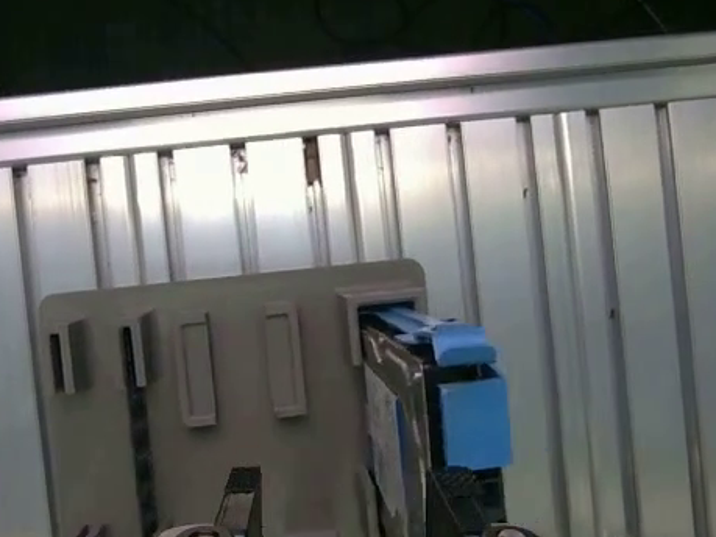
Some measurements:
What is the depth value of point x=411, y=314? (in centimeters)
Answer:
27.3 cm from the camera.
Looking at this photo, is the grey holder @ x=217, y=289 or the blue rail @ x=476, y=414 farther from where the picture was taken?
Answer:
I think the grey holder.
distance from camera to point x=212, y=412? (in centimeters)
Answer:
It's 32.0 cm away.
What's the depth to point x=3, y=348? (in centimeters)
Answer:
Approximately 32.2 cm.
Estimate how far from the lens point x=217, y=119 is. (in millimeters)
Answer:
Estimated at 334 mm.
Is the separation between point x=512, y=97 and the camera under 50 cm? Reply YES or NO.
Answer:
YES
